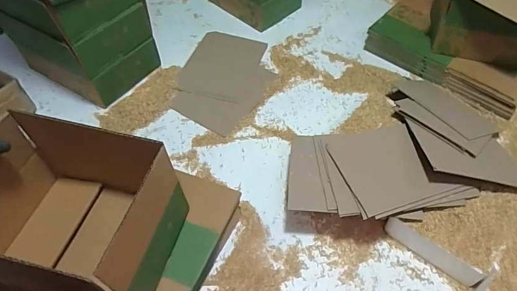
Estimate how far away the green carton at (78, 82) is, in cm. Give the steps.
Opposite edges: (28, 65), (160, 59)
Actual size: about 32.0 cm
Size in pixels = sqrt((160 - 28)^2 + (65 - 59)^2) = 132 px
Focal length: about 370 px
Depth = focal length * actual size / size in pixels = 370 * 32.0 / 132 = 89.7 cm
